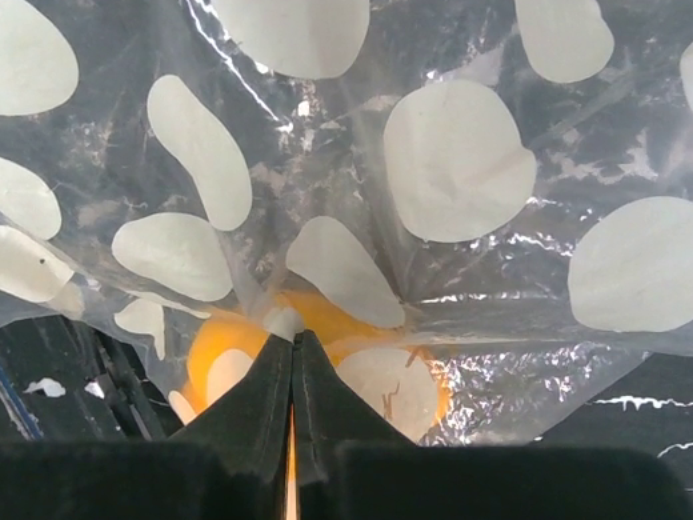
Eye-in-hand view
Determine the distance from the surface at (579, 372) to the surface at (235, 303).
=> Around 12.2 centimetres.
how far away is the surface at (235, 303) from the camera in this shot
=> About 15.9 centimetres.
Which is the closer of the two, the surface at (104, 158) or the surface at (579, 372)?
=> The surface at (104, 158) is nearer the lens.
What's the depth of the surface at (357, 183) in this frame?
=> About 16.8 centimetres.
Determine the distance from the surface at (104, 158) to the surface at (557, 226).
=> approx 13.7 centimetres
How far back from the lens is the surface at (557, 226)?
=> It's roughly 17.3 centimetres from the lens.
